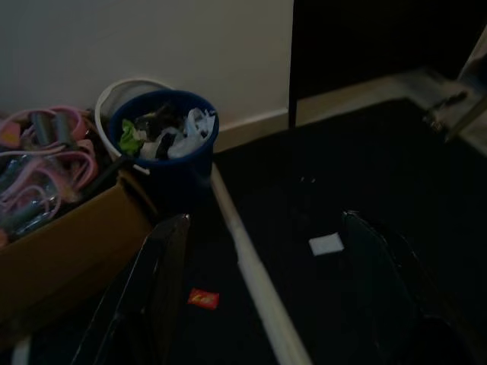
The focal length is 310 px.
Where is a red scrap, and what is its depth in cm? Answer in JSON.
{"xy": [202, 299], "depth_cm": 86.8}
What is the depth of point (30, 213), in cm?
65.2
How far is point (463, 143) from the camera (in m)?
1.189
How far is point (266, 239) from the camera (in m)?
0.976
